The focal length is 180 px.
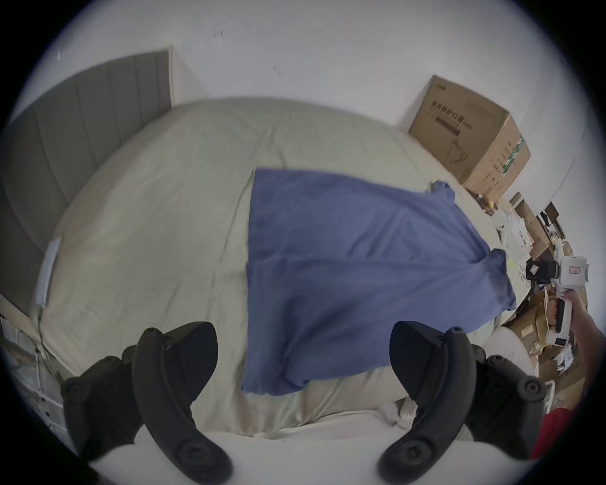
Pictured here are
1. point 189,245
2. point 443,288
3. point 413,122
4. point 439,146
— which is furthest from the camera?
point 413,122

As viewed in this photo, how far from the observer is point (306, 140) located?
1.450 feet

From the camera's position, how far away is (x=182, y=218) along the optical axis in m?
0.233

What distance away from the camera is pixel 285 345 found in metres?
0.168

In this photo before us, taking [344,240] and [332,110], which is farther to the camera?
[332,110]

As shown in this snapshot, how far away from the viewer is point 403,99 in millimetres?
769

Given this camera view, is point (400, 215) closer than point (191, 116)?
Yes

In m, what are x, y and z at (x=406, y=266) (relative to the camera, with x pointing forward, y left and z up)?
(0.255, -0.166, -0.036)

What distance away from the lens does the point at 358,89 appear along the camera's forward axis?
74.1 cm

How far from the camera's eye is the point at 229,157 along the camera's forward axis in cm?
33.6

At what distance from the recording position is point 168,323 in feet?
0.503

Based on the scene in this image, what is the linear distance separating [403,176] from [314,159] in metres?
0.270

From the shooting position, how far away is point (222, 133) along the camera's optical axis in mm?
405

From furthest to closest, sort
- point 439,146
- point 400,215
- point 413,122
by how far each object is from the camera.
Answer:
point 413,122 > point 439,146 > point 400,215

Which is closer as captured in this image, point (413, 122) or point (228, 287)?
point (228, 287)

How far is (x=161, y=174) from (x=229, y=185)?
0.572 feet

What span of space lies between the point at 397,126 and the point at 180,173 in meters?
1.271

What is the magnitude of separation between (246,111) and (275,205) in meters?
0.546

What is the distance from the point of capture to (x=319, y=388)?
0.149 m

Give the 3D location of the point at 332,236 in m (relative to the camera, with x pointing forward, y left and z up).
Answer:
(0.258, -0.043, 0.009)

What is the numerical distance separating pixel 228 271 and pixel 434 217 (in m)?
0.447

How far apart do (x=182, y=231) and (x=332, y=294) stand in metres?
0.224

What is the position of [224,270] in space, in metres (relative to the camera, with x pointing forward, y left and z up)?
(0.204, 0.096, -0.033)
